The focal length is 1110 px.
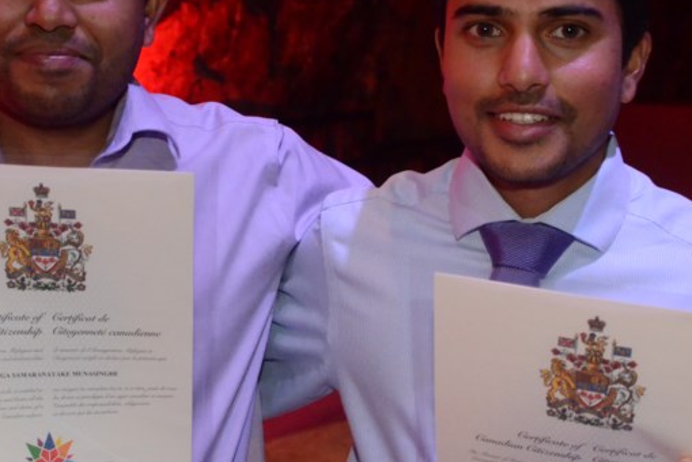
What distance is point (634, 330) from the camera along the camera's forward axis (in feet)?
3.38

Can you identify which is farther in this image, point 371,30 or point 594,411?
point 371,30

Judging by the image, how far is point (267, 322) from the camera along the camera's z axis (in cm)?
155

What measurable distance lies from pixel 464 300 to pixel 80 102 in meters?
0.63

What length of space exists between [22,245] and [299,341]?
20.3 inches

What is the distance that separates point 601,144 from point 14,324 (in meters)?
0.73

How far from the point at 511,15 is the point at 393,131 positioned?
5773mm

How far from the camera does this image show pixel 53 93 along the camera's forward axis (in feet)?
4.63

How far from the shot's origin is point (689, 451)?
3.51ft

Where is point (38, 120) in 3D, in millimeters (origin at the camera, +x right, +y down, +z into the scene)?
(-406, -146, 1445)

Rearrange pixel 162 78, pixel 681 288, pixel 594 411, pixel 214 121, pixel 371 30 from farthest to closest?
pixel 371 30, pixel 162 78, pixel 214 121, pixel 681 288, pixel 594 411

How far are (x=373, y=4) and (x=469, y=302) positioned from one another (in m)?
6.05

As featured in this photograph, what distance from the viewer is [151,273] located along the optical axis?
1.21 meters

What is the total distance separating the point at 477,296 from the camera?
42.3 inches

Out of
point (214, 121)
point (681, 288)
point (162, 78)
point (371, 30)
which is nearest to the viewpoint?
point (681, 288)

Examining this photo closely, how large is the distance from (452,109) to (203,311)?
43cm

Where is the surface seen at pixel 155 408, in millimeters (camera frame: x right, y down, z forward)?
(-209, 195, 1213)

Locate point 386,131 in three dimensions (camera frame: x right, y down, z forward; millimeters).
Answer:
(258, -635, 7039)

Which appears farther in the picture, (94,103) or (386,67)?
(386,67)

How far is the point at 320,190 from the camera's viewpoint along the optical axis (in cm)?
170

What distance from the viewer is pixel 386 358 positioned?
55.2 inches

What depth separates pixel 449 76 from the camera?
1.35m

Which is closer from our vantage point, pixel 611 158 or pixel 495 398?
pixel 495 398
